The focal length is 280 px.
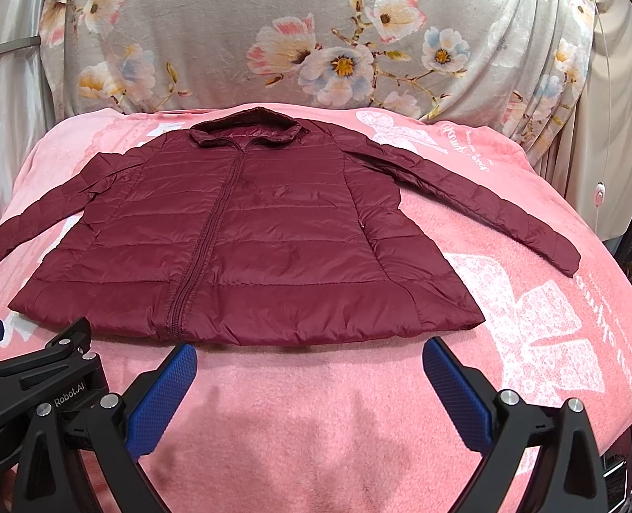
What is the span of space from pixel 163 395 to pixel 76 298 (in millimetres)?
192

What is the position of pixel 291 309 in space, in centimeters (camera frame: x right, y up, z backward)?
(-1.9, -4.1, -21.0)

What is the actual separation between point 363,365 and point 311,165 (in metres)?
0.315

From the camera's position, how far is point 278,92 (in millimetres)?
682

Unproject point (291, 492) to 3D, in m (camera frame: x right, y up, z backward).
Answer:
(-0.014, -0.149, -0.126)

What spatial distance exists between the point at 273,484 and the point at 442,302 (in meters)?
0.202

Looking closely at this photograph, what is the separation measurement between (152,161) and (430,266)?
1.622ft

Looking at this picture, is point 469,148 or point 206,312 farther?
point 469,148

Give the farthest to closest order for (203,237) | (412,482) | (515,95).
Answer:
(515,95) → (203,237) → (412,482)

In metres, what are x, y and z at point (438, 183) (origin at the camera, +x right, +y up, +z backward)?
(0.204, 0.122, -0.418)

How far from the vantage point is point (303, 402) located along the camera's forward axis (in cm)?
18.1

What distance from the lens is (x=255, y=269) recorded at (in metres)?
0.232

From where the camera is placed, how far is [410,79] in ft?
2.189

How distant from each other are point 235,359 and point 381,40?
0.805 m

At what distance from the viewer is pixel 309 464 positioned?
0.143m

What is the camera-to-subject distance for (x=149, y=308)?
18.5cm

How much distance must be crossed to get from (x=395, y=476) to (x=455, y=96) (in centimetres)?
93.5

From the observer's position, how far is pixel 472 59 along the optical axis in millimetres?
579

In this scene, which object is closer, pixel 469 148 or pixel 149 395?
pixel 149 395

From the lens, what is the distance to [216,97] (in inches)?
25.91

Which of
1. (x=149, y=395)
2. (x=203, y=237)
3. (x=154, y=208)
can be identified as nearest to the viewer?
(x=149, y=395)

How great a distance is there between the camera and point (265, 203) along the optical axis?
0.312 metres

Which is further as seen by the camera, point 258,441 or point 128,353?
point 128,353
